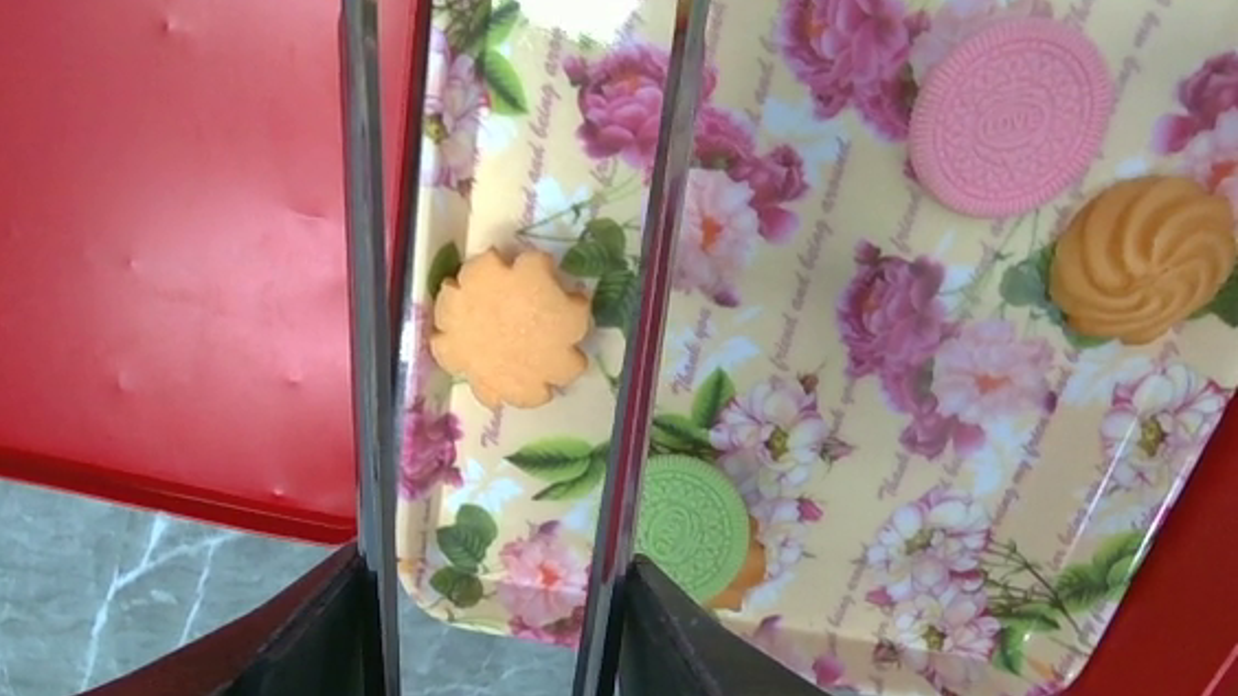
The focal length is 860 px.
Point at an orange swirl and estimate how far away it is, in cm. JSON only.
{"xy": [1146, 251], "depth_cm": 20.6}
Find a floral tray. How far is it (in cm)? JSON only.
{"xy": [958, 470], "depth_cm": 24.9}
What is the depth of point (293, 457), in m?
0.270
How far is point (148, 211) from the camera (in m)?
0.240
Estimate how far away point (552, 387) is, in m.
0.237
